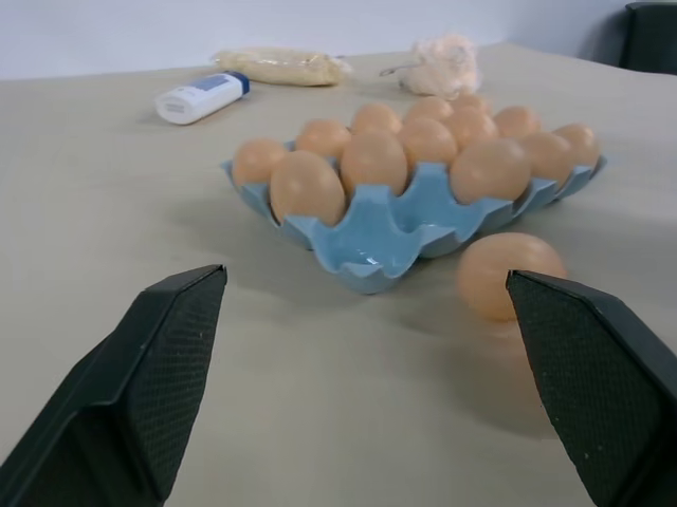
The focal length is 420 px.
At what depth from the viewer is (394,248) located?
0.656 ft

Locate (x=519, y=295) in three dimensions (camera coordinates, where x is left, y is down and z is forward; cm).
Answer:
(-4.3, 1.0, 9.9)

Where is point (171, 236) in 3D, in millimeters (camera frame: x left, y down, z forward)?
(95, -11, 238)

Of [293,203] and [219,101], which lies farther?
[219,101]

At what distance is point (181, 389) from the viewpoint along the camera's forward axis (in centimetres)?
7.3

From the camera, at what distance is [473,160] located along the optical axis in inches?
9.24

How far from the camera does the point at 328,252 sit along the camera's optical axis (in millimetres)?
201

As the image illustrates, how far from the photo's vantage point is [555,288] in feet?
0.272

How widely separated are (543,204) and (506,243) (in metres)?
0.093

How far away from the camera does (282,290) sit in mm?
200

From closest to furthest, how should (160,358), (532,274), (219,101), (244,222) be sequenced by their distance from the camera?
1. (160,358)
2. (532,274)
3. (244,222)
4. (219,101)

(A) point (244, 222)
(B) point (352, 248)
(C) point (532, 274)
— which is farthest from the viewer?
(A) point (244, 222)

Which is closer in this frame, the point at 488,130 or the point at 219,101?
the point at 488,130

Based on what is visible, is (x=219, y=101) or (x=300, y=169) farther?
(x=219, y=101)

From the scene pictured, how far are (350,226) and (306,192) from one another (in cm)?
2.8

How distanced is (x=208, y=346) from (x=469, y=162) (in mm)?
192

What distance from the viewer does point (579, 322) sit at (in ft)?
0.241

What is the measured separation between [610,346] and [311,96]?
0.494 metres

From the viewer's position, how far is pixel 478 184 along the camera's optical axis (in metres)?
0.226

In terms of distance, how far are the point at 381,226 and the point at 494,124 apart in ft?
0.460

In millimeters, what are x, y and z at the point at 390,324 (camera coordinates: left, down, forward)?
(-23, 31, 183)

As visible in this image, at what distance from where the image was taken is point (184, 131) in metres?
0.390

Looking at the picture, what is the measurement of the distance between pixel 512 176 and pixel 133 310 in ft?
0.686
